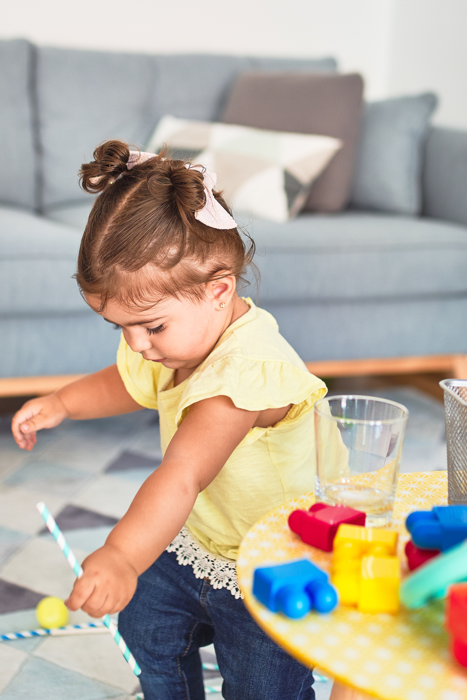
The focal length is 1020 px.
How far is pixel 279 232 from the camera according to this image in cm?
208

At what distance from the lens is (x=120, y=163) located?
0.94 metres

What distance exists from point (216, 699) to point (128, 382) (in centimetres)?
44

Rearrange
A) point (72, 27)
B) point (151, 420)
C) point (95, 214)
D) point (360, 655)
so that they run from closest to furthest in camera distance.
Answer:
point (360, 655) < point (95, 214) < point (151, 420) < point (72, 27)

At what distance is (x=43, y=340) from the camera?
1981mm

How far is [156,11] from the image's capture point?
112 inches

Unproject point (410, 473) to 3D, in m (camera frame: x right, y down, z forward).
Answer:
(0.16, 0.11, 0.94)

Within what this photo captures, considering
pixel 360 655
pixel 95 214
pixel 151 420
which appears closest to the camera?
pixel 360 655

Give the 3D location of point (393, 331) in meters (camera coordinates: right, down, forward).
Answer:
(0.35, -0.04, 2.25)

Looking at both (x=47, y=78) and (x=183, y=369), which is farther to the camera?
(x=47, y=78)

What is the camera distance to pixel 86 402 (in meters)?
1.09

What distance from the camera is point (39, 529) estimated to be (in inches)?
66.7

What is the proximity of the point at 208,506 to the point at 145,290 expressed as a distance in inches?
9.8

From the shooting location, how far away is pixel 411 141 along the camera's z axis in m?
2.44

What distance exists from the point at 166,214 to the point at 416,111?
1.69 m

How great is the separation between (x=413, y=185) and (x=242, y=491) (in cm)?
161

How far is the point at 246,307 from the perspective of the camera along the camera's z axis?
3.30 ft

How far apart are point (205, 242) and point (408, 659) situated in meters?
0.44

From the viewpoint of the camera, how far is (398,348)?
2.28 meters

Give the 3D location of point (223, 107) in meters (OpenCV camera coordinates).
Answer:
(-0.03, -0.62, 2.57)

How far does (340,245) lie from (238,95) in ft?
1.92

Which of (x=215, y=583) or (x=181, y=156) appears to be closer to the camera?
(x=215, y=583)

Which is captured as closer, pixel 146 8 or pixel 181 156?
pixel 181 156
